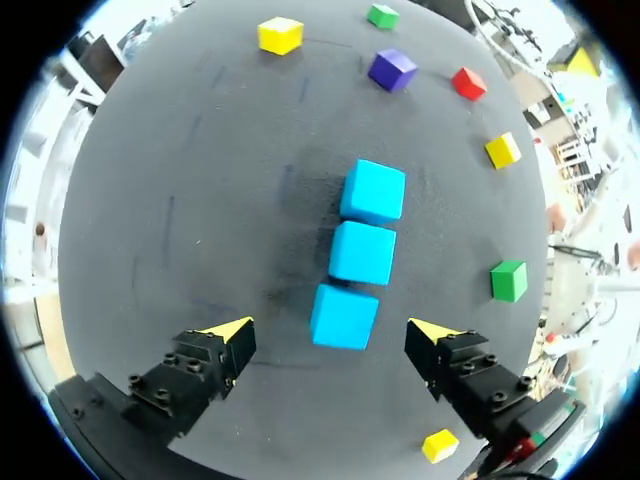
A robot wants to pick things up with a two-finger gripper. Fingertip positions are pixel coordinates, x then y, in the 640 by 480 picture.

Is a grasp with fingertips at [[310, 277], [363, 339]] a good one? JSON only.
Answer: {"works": false, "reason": "blocked"}

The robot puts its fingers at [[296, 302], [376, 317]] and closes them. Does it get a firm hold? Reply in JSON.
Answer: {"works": true}

